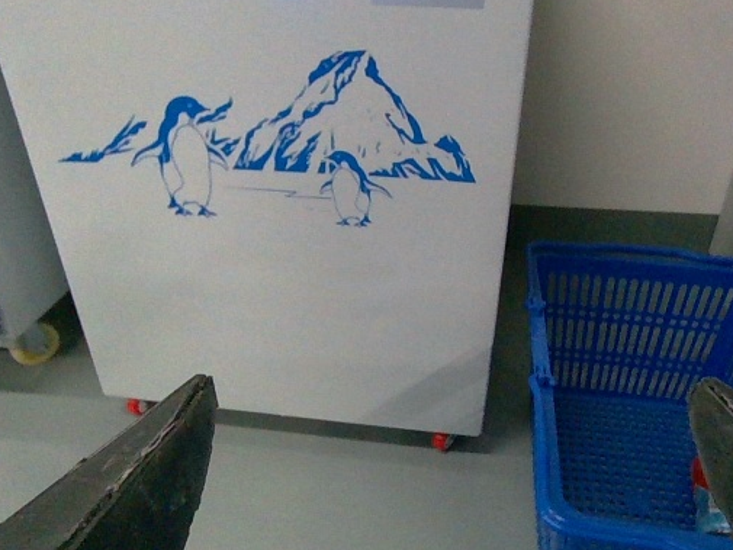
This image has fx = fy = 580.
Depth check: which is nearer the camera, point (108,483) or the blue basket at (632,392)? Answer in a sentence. Pretty sure it's point (108,483).
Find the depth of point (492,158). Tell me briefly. Close to 559 mm.
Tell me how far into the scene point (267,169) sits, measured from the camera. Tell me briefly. Depth: 601 mm.
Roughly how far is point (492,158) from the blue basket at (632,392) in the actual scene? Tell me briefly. roughly 514 mm
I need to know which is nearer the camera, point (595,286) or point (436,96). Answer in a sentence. It's point (436,96).
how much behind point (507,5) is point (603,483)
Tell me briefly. Estimated 242 mm.
